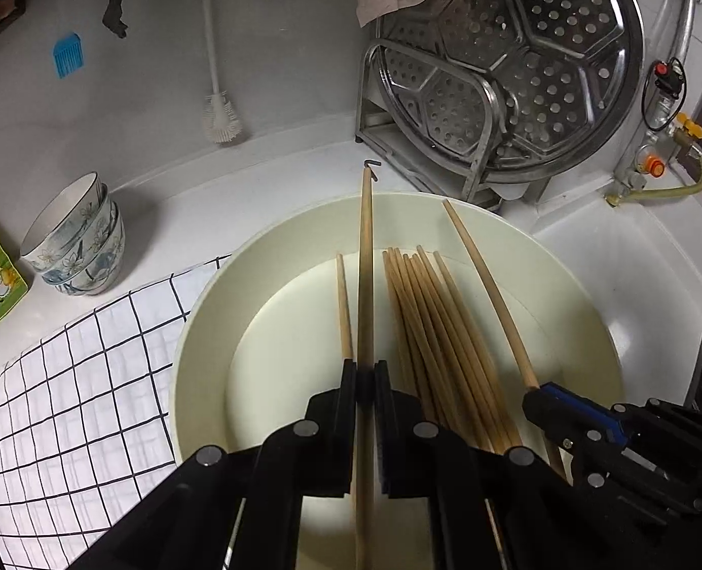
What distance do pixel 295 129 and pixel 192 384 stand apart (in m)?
0.349

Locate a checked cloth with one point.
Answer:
[71, 386]

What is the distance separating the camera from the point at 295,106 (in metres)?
0.359

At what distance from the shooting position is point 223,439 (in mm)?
173

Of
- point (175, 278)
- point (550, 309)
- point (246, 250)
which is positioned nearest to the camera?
point (246, 250)

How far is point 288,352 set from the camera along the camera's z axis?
0.711ft

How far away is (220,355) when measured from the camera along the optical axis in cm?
19.3

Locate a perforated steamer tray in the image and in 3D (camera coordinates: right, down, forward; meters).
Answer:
(507, 68), at (0.135, -0.192, 0.198)

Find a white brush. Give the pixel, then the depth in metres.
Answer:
[220,113], 0.300 metres

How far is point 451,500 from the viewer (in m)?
0.051

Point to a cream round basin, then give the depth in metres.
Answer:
(202, 316), 0.172 metres

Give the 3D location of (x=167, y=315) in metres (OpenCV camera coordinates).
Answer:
(-0.166, 0.026, 0.244)

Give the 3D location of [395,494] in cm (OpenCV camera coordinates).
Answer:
(1.1, 5.3, 6.5)

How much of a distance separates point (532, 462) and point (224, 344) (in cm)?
19.1

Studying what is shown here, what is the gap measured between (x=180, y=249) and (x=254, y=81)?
0.218 m

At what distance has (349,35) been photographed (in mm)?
305

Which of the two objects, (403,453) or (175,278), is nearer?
(403,453)

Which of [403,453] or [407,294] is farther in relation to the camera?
[407,294]

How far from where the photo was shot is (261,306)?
9.21 inches

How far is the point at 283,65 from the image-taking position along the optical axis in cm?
30.3

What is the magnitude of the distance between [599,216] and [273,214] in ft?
1.647
